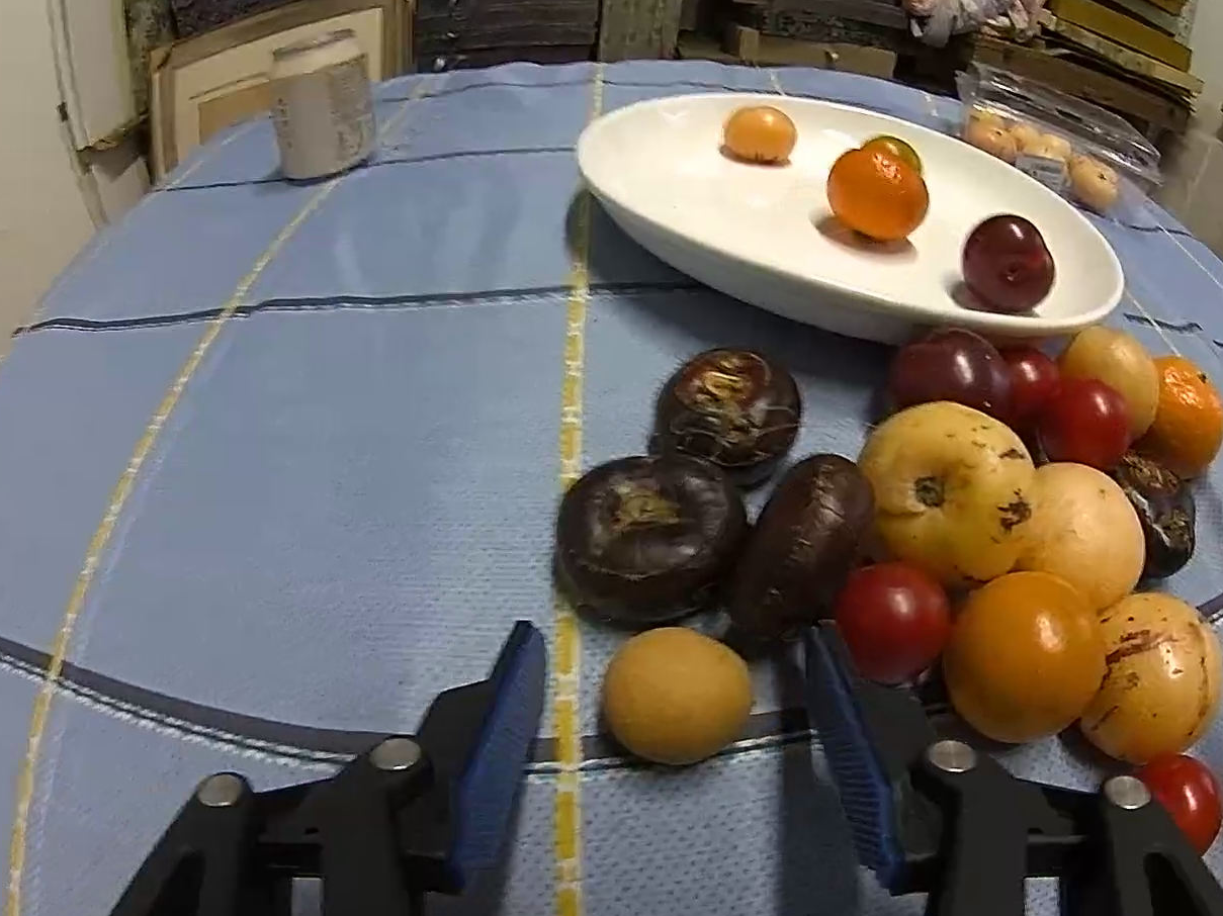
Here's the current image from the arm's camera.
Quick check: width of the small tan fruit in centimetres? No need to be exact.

3

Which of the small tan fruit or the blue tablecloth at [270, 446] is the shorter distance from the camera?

small tan fruit

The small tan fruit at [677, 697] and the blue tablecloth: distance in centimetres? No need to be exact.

15

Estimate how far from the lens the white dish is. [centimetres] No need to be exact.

27

